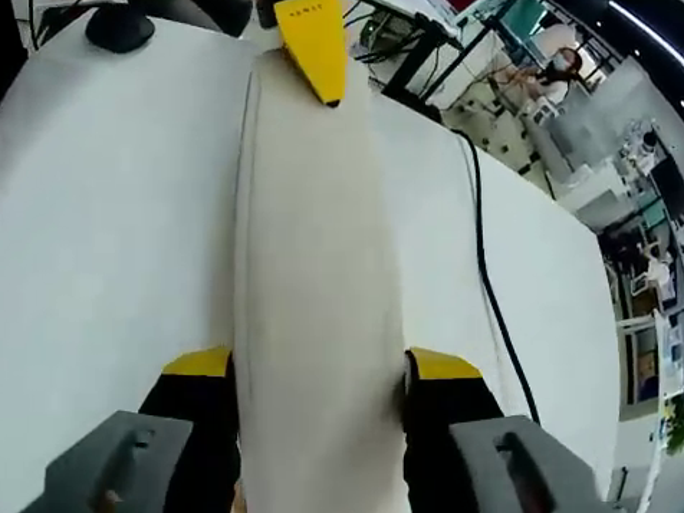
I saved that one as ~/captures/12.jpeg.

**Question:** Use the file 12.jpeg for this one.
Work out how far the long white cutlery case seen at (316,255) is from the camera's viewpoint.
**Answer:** Approx. 10.3 centimetres.

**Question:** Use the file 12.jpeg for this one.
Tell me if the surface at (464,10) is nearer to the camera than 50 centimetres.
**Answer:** Yes.

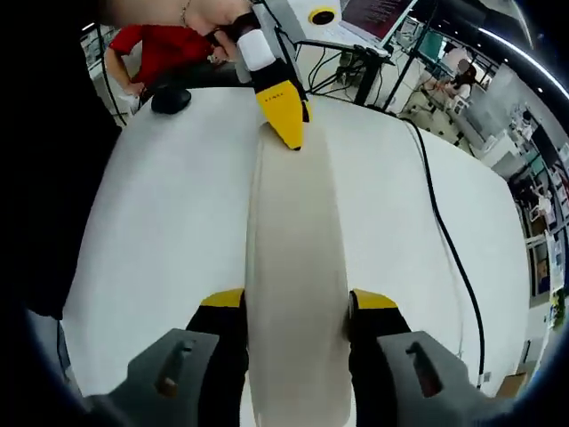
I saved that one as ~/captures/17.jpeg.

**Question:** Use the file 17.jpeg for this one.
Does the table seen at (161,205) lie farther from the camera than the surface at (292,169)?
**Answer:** Yes.

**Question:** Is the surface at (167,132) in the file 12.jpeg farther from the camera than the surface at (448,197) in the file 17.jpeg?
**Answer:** No.

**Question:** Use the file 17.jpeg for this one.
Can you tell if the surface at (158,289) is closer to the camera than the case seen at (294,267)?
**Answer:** No.

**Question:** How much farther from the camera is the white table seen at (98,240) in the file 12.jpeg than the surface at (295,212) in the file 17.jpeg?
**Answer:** 3.9 centimetres.

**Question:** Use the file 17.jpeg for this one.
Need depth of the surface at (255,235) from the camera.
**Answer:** Approx. 10.2 centimetres.

